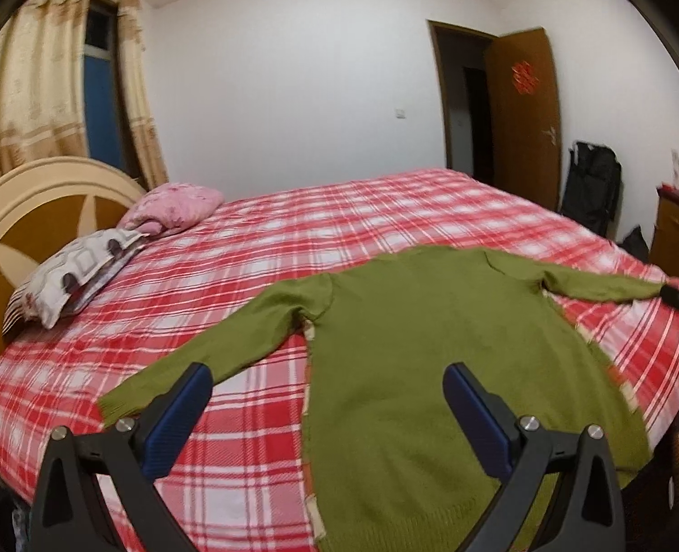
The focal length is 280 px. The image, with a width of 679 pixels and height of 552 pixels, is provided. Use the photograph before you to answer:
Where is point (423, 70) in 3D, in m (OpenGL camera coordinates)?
(0.774, 1.845, -1.900)

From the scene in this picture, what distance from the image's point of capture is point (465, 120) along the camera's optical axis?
3526mm

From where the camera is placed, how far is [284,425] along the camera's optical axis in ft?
0.831

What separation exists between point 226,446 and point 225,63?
2363mm

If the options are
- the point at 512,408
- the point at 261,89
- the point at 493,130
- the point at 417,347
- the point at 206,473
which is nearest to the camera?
the point at 206,473

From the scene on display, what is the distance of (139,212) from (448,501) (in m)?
1.380

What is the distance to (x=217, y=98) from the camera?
1.643 meters

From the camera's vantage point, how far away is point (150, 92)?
1.392 meters

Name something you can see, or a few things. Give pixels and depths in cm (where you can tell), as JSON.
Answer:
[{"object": "green long-sleeved sweater", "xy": [424, 348], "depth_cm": 32.8}, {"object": "brown door", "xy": [524, 117], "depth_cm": 189.0}, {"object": "red plaid bed", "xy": [334, 230], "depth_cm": 76.9}, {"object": "wooden headboard", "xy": [22, 208]}, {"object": "black bag", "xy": [592, 185]}]

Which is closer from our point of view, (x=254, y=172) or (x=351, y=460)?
(x=351, y=460)

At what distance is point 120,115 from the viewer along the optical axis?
1118 mm

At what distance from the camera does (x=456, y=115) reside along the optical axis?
11.401 feet

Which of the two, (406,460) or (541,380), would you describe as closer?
(406,460)

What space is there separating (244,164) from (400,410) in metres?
2.137

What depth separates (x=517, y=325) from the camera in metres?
0.330

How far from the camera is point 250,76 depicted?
5.386 ft

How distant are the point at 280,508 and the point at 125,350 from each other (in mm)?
382

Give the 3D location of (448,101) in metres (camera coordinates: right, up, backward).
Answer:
(1.678, 2.645, -3.351)
